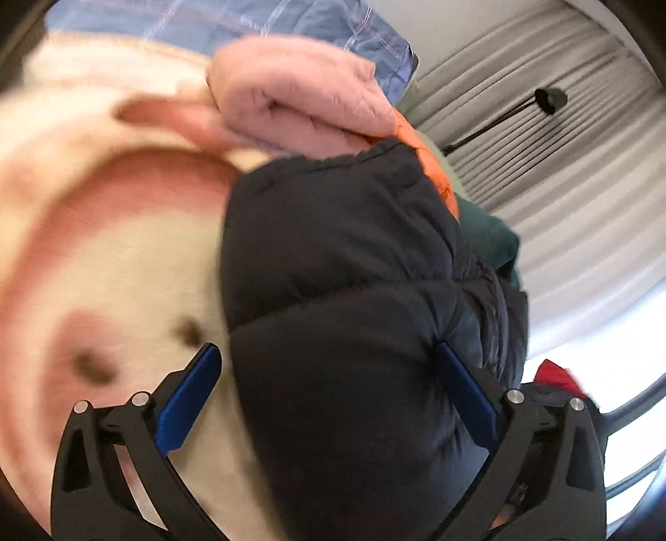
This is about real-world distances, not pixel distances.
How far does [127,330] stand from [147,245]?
0.152 ft

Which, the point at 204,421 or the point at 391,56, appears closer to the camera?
the point at 204,421

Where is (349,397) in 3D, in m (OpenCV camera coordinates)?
(0.007, 0.047, 0.090)

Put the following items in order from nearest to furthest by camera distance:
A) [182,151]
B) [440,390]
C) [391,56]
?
[440,390] → [182,151] → [391,56]

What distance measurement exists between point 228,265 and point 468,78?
1.59 meters

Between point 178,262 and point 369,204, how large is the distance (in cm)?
10.6

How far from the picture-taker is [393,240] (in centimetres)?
11.7

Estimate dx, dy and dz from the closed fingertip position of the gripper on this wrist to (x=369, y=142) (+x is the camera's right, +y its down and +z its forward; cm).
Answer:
(4.4, -18.6, 13.9)

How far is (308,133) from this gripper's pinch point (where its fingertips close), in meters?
0.19

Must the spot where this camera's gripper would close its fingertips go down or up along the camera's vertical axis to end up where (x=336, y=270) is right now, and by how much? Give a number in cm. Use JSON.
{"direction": "up", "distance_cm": 3.6}

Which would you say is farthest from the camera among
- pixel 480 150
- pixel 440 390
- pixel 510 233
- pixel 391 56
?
pixel 480 150

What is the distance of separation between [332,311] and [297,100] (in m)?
0.19

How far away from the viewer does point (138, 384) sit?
0.09 metres

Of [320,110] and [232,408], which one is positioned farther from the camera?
[320,110]

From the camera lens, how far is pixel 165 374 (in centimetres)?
9.9

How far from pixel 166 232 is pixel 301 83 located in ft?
0.52

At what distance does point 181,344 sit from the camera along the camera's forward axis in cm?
11.0

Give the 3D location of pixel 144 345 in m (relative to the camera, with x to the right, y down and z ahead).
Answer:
(-0.091, 0.035, 0.097)

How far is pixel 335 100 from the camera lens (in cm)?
19.8

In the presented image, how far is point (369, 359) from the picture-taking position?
94 millimetres

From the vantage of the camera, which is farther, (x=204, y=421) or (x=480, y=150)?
(x=480, y=150)

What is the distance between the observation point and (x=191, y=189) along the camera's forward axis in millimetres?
134

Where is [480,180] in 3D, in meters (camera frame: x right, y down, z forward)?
(0.703, -0.438, 1.025)

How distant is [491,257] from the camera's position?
0.38m

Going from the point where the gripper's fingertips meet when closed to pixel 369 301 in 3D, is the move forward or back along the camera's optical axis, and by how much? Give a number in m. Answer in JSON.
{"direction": "back", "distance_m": 0.029}

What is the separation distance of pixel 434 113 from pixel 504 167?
0.51m

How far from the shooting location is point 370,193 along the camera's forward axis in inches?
4.83
